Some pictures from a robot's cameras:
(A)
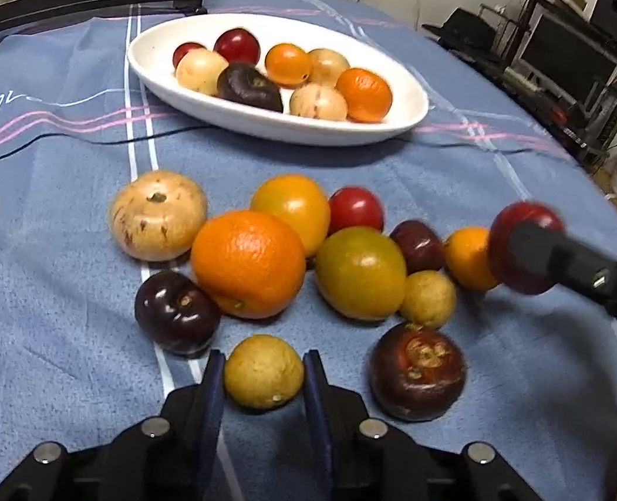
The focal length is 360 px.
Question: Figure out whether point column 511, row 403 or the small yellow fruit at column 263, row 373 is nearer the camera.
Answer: The small yellow fruit at column 263, row 373 is closest.

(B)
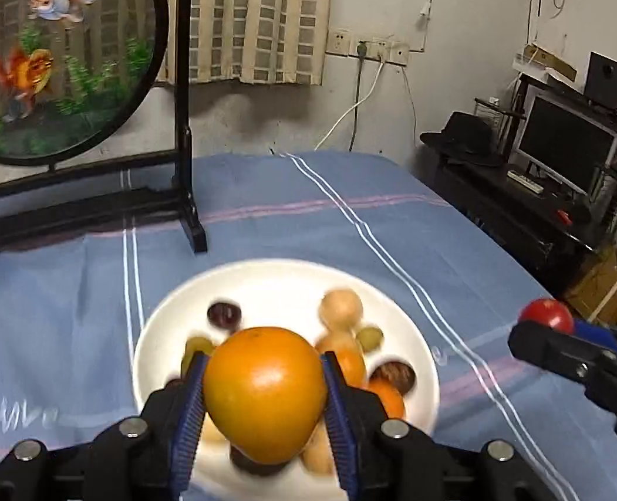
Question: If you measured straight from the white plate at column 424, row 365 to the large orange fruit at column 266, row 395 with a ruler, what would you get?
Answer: Looks like 25.2cm.

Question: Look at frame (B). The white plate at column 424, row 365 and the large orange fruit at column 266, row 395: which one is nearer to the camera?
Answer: It's the large orange fruit.

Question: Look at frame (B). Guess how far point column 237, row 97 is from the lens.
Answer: Depth: 103.2cm.

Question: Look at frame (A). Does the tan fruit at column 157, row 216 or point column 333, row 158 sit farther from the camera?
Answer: Point column 333, row 158, by depth.

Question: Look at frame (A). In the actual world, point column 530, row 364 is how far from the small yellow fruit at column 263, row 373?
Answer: That's roughly 15.1cm.

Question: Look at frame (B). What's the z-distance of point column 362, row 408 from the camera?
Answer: Close to 8.9cm.

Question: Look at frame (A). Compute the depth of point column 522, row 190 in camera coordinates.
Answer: About 28.8cm from the camera.

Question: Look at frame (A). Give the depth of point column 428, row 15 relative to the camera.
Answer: Depth: 119.4cm.

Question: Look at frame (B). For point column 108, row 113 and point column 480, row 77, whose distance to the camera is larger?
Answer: Point column 480, row 77 is more distant.

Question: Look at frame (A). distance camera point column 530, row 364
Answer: Around 16.5cm.

